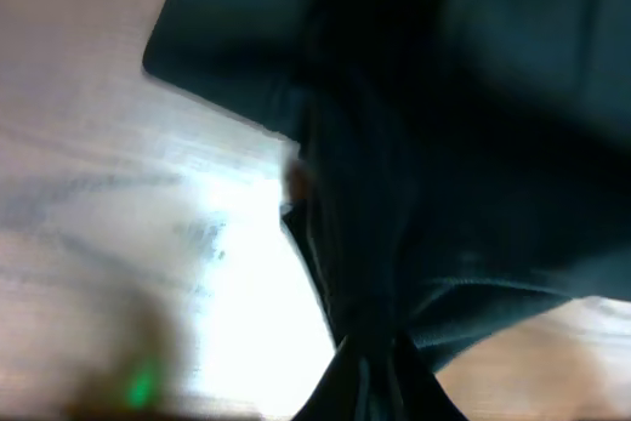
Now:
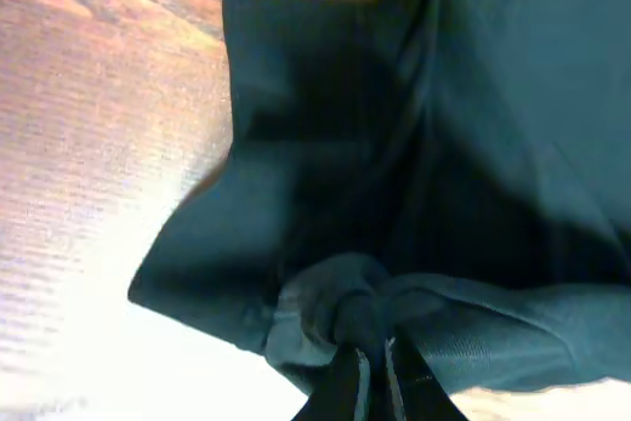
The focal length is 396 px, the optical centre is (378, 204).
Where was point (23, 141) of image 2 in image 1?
out of view
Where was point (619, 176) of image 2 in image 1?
out of view
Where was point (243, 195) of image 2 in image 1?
out of view
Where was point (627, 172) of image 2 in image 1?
out of view
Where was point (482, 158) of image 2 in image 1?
out of view
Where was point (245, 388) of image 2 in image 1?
[268, 183]
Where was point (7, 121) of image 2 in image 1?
out of view
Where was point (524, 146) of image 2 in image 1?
out of view
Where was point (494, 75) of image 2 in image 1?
out of view
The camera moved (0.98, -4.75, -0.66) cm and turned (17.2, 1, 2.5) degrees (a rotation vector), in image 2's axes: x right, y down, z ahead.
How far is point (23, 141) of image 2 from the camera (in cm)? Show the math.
Same point in image 1: out of view, so can't triangulate
Estimated depth ≈ 18.1 cm
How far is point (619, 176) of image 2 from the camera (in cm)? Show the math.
Same point in image 1: out of view, so can't triangulate
Estimated depth ≈ 26.1 cm
